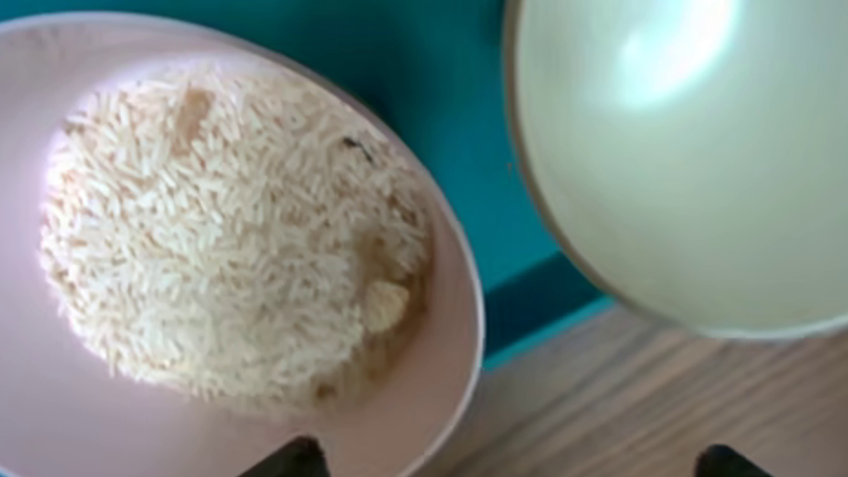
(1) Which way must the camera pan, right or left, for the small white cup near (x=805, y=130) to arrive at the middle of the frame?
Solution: Right
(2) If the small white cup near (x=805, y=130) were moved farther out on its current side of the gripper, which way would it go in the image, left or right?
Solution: Right
